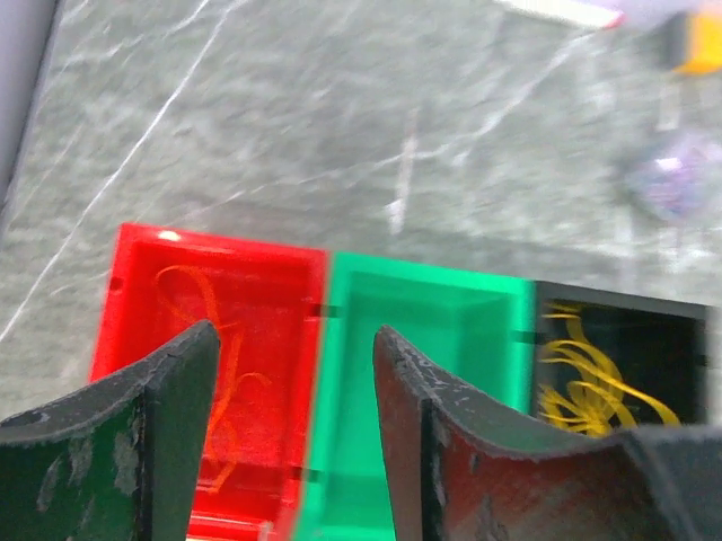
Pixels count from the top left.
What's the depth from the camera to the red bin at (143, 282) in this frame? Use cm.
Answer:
About 28.3 cm.
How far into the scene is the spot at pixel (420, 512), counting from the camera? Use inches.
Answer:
About 3.3 in.
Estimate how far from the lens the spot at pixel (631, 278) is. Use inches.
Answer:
About 16.0 in.
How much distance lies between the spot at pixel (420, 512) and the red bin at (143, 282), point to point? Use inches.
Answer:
About 9.7 in.
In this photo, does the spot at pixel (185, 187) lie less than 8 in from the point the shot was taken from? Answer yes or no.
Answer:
No.
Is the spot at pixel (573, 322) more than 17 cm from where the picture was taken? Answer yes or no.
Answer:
Yes.
